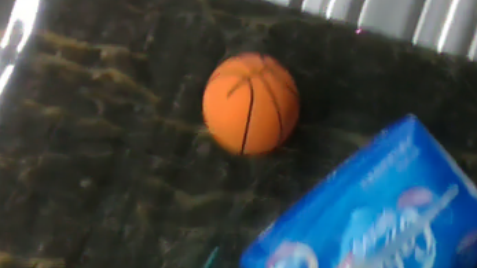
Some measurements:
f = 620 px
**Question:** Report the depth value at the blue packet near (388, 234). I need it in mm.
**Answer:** Roughly 368 millimeters from the viewpoint.

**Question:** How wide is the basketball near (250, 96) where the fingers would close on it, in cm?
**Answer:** Looks like 5.8 centimeters.

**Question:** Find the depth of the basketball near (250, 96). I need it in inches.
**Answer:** 14.3 inches, roughly.

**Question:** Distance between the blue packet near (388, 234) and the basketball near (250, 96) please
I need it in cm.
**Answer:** Approximately 11.5 centimeters.

